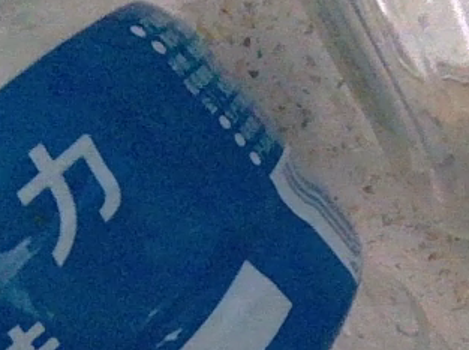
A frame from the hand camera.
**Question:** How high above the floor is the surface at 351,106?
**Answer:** 0.000 m

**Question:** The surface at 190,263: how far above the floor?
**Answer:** 0.058 m

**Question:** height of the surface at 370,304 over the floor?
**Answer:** 0.000 m

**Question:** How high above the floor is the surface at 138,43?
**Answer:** 0.045 m

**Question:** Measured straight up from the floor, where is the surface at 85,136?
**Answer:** 0.056 m

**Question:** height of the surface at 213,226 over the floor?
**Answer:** 0.055 m

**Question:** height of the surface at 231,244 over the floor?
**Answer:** 0.055 m

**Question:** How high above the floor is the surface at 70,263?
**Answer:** 0.061 m

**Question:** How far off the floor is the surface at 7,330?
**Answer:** 0.063 m

